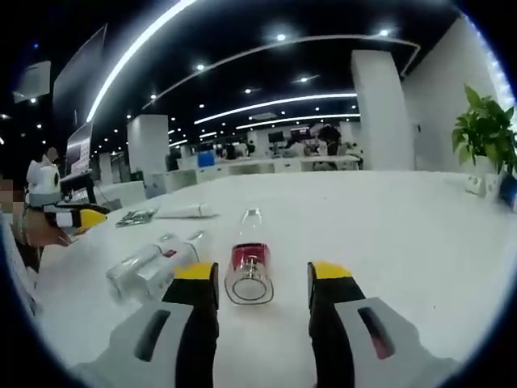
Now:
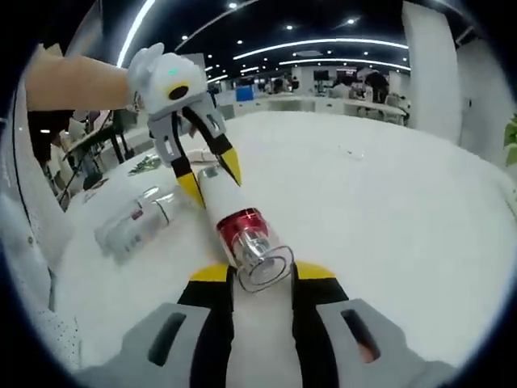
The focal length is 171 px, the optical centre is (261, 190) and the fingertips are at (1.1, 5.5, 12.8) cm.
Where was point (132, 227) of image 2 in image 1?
[165, 265]
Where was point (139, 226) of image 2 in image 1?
[171, 264]
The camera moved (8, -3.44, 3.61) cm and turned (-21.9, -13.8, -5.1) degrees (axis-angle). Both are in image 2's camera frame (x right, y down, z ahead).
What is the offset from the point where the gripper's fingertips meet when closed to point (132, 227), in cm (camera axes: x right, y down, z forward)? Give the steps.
In image 1: (165, 265)
Lens distortion: too large to triangulate
Depth ≈ 14.6 cm
Right of the camera ≈ -14.2 cm
Down from the camera ≈ 4.1 cm
From the fingertips = (right, down, depth) − fingertips = (-14.2, 4.1, 14.6) − (1.1, 5.5, 12.8) = (-15.3, -1.4, 1.8) cm
Between the fingers? no
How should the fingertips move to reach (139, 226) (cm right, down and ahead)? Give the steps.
In image 1: (171, 264)
Lens distortion: too large to triangulate
Depth ≈ 15.1 cm
Right of the camera ≈ -13.5 cm
Down from the camera ≈ 4.0 cm
From the fingertips = (right, down, depth) − fingertips = (-13.5, 4.0, 15.1) − (1.1, 5.5, 12.8) = (-14.6, -1.5, 2.3) cm
Between the fingers? no
